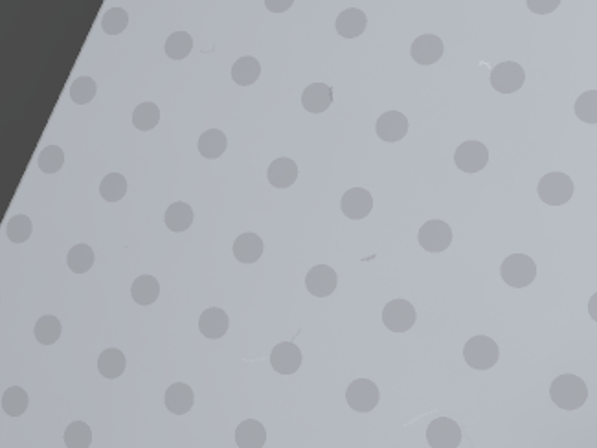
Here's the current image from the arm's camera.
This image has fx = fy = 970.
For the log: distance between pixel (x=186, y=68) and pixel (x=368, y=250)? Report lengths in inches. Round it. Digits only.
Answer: 3
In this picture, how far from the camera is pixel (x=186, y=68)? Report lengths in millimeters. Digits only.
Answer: 279
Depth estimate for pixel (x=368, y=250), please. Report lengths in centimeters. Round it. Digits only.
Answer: 26
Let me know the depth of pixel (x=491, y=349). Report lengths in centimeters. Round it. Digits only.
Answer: 24
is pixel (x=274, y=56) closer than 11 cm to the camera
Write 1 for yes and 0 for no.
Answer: 0
